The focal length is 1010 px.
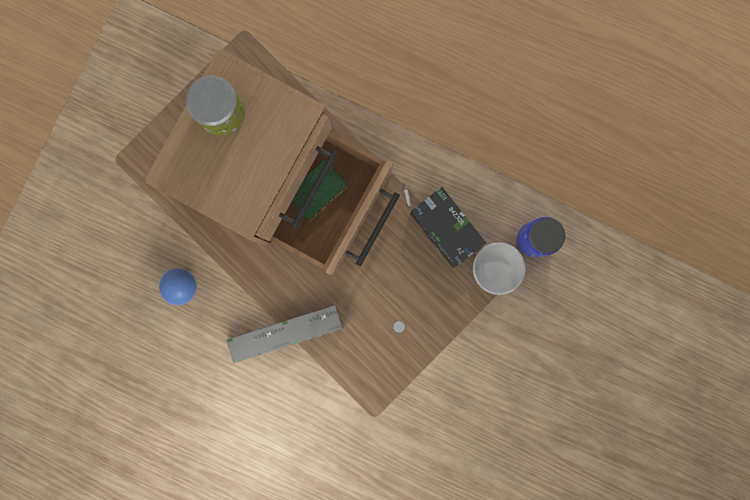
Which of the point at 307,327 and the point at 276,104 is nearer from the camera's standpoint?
the point at 276,104

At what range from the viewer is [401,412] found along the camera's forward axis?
6.001ft

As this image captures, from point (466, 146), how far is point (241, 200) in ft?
3.413

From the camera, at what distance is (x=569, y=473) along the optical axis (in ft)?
5.989

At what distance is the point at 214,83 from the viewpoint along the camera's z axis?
4.823ft

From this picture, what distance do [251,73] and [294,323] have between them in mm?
464

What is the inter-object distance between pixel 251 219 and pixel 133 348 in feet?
1.389

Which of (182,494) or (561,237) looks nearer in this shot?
(561,237)

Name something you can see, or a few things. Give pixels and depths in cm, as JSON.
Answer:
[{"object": "bowl", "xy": [498, 268], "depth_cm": 183.4}, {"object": "jar", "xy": [541, 237], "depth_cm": 169.6}]

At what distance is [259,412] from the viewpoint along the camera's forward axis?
72.00 inches

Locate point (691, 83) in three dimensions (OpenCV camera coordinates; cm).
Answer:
(78.9, -41.6, 250.7)

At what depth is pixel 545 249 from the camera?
169.5 cm

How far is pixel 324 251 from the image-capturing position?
1.828 metres

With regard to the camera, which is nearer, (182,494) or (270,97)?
(270,97)

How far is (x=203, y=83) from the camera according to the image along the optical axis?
1.470 meters

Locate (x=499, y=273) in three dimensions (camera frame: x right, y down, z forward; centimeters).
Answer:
(22.7, 4.2, 183.4)

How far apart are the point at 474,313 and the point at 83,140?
78.4 centimetres

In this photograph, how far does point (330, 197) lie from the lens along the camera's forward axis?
1792 mm
